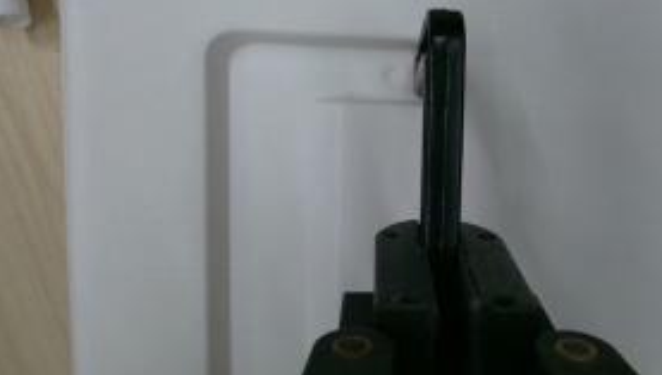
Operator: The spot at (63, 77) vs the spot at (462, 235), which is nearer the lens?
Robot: spot at (462, 235)
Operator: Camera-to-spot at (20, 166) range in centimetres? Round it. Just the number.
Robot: 22
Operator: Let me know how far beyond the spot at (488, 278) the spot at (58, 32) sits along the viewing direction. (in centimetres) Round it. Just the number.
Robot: 14
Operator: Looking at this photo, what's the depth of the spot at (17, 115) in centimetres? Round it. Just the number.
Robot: 22
